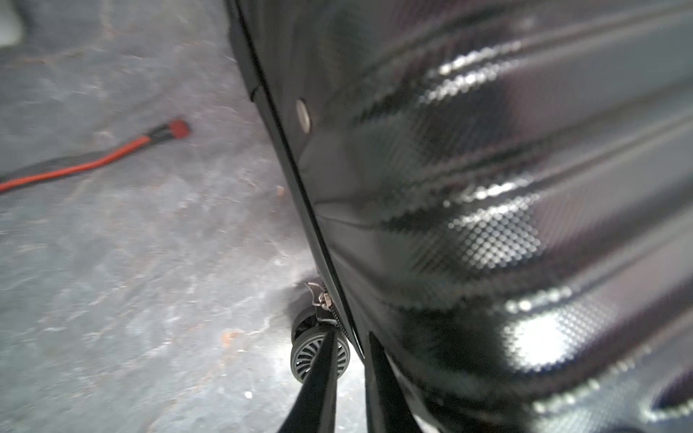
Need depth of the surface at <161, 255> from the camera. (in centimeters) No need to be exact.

~21cm

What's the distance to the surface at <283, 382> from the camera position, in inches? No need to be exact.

~10in

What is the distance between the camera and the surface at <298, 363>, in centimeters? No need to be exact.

~22cm

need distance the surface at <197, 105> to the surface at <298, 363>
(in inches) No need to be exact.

~9in

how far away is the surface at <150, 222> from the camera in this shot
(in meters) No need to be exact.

~0.21m

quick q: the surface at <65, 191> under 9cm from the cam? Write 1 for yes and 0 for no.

0

